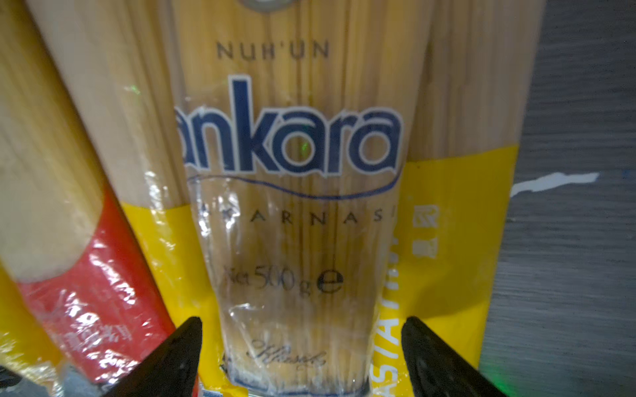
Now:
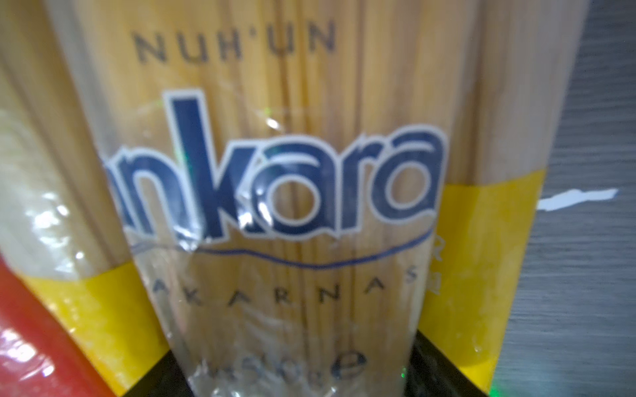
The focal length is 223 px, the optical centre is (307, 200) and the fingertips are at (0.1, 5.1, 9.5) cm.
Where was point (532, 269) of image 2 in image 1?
[522, 246]
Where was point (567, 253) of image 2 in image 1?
[555, 233]
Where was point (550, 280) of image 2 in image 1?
[541, 258]
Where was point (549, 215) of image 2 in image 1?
[536, 196]
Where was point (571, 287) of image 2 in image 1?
[561, 265]
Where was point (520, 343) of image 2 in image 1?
[515, 320]
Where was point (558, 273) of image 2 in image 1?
[548, 251]
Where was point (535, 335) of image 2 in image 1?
[529, 313]
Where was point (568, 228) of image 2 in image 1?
[555, 208]
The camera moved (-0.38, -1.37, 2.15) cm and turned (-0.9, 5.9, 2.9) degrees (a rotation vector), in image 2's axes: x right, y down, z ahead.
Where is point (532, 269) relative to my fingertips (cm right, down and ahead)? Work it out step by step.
Match in image 1: (522, 246)
Lens distortion: small
Corrected for the turn = (522, 246) rotated by (0.9, -5.9, -2.9) degrees = (483, 229)
Disparity in x = 483 − 532 = -49 px
Pixels from centre = 483 − 307 = 176 px
Depth = (focal length × move right − pixels from centre × move ahead) / disparity = (223 × (-0.38) − 176 × 2.15) / (-49) = (-84.74 − 378.4) / (-49) = -463.14 / (-49) = 9.5 cm
Right of the camera ≈ 9.7 cm
Down from the camera ≈ 2.7 cm
Offset = (right, down, depth) − fingertips = (9.7, 2.7, 9.5) − (0.1, 5.1, 9.5) = (9.6, -2.4, 0.0) cm
Between the fingers? no
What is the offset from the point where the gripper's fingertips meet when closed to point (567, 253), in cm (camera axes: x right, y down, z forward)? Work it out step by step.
Match in image 1: (555, 233)
Lens distortion: small
Corrected for the turn = (555, 233) rotated by (0.9, -5.9, -2.9) degrees = (510, 216)
Disparity in x = 510 − 567 = -57 px
Pixels from centre = 510 − 307 = 203 px
Depth = (focal length × move right − pixels from centre × move ahead) / disparity = (223 × (-0.38) − 203 × 2.15) / (-57) = (-84.74 − 436.45) / (-57) = -521.19 / (-57) = 9.1 cm
Right of the camera = (x − centre x) × depth / focal length = (567 − 307) × 9.1 / 223 = 10.6 cm
Down from the camera = (y − centre y) × depth / focal length = (253 − 200) × 9.1 / 223 = 2.2 cm
Offset = (right, down, depth) − fingertips = (10.6, 2.2, 9.1) − (0.1, 5.1, 9.5) = (10.5, -2.9, -0.4) cm
Between the fingers? no
